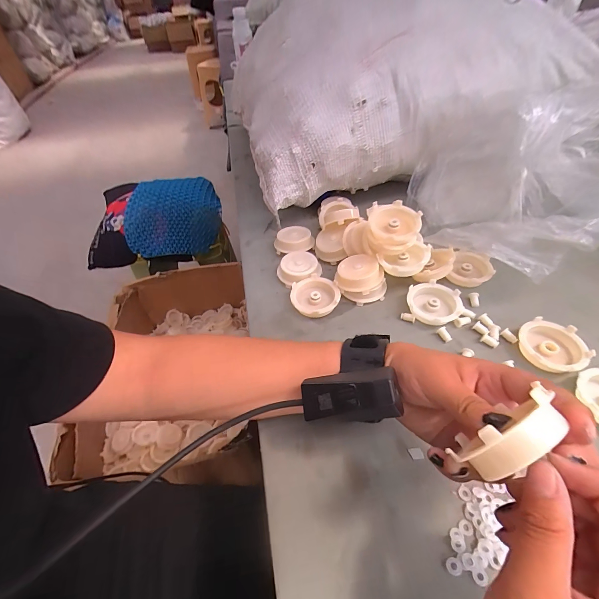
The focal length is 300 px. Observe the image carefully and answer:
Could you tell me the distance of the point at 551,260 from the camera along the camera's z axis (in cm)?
31.8

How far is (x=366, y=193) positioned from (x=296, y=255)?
8.80 inches

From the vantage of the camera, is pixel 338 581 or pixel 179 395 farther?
pixel 179 395

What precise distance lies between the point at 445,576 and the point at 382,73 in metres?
0.51

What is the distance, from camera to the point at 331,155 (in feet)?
1.36

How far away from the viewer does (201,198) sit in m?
1.01

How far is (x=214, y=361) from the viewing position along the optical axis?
0.27 meters

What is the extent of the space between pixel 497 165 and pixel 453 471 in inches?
14.31

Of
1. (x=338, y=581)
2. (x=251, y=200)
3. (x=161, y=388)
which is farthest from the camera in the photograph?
(x=251, y=200)

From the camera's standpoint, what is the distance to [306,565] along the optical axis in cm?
20.7

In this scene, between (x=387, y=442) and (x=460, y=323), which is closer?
(x=387, y=442)

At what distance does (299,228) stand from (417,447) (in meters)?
0.32

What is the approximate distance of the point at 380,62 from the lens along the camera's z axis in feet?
1.26

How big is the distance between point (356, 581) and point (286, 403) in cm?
12.1

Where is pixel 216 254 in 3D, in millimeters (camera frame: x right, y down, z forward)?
(-299, -163, 1079)

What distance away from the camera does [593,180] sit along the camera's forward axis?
0.32 metres

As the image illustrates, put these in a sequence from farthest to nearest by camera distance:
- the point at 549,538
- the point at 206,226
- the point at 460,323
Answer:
the point at 206,226, the point at 460,323, the point at 549,538

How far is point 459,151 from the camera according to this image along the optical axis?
37.9 centimetres

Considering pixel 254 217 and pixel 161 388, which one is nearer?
pixel 161 388

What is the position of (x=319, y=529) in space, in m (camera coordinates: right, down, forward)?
(0.015, 0.169, 0.220)

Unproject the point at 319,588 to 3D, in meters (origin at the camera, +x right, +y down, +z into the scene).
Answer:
(0.013, 0.193, 0.199)

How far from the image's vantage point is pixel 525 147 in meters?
0.34

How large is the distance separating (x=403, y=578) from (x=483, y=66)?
0.57 meters
